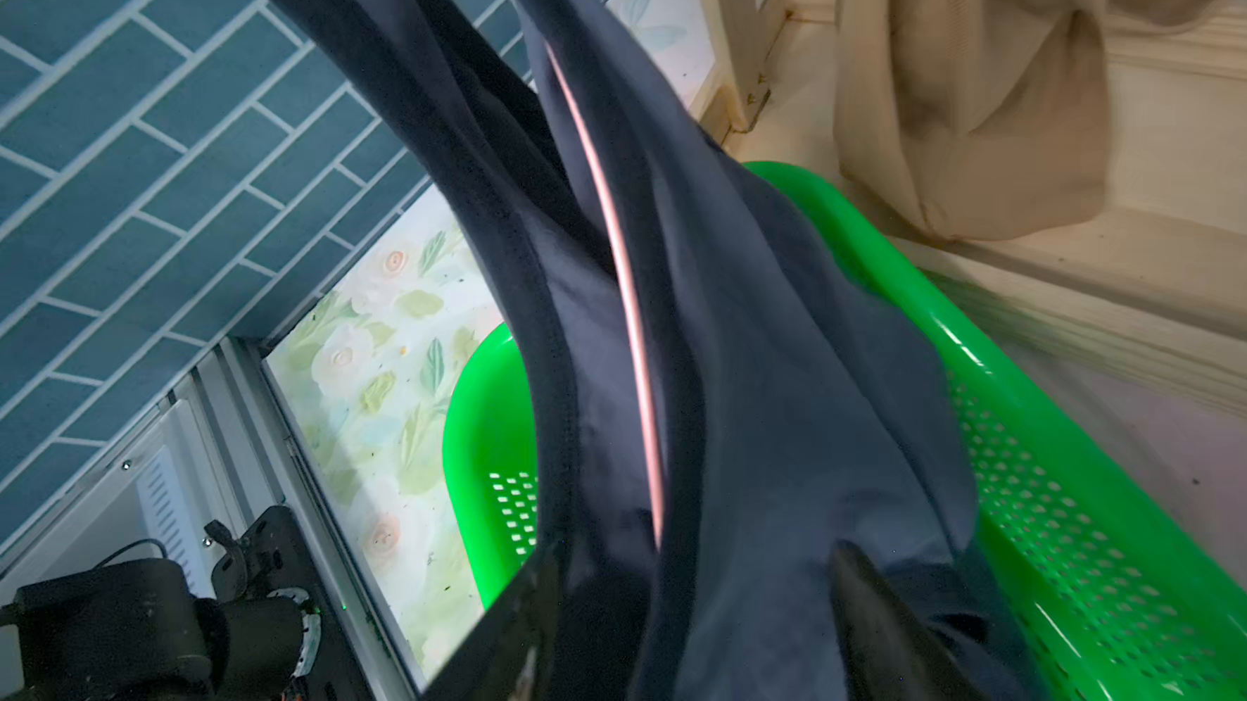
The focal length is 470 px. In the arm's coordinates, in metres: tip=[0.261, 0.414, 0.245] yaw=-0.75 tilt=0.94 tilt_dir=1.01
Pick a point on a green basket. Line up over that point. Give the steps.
Green basket: at (1137, 620)
Where the gripper would land: (781, 552)
Error right in the image ~ 0.151 m
Error up in the image ~ -0.023 m
Image right, in the arm's axes = (cos(yaw), sin(yaw)) = (cos(-0.75), sin(-0.75)) = (0.732, -0.682)
Image up, in the arm's axes = (-sin(yaw), cos(yaw)) = (0.682, 0.732)
Move = error right * image right + error up * image up = 0.151 * (0.732, -0.682) + (-0.023) * (0.682, 0.732) = (0.095, -0.120) m
New position = tip + move = (0.261, 0.414) + (0.095, -0.120) = (0.356, 0.294) m
Distance to move = sqrt(0.095**2 + (-0.120)**2) = 0.153 m
Already lined up (within 0.02 m)? 0.153 >= 0.02, so no
